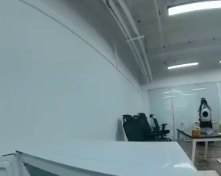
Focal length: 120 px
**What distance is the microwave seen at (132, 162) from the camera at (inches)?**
Roughly 7.8 in.

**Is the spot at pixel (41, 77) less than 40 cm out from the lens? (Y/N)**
N.

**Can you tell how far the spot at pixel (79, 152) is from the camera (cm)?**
Roughly 25.5 cm.

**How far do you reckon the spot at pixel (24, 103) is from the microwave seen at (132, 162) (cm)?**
Roughly 70.8 cm.

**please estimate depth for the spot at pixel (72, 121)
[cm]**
Roughly 99.5 cm.

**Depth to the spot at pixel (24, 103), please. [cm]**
Roughly 60.7 cm.

